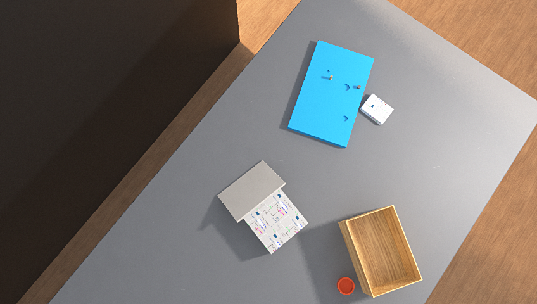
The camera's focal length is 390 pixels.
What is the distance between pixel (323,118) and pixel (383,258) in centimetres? 30.8 centimetres
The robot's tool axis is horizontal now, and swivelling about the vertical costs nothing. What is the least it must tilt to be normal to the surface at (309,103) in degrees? 90 degrees
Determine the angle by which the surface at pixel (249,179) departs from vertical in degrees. 56 degrees
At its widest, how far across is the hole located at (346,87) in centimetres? 1.4 centimetres
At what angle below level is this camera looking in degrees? 78 degrees
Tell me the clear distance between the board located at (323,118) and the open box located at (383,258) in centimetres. 13.9 centimetres
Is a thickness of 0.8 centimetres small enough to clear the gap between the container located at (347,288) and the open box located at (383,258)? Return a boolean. True
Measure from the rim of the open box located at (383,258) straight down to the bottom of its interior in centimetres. 6.8 centimetres
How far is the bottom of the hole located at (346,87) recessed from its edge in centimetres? 0.4 centimetres
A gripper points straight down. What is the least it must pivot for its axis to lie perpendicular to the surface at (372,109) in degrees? 0 degrees
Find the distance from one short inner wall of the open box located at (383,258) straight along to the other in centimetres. 13.9 centimetres
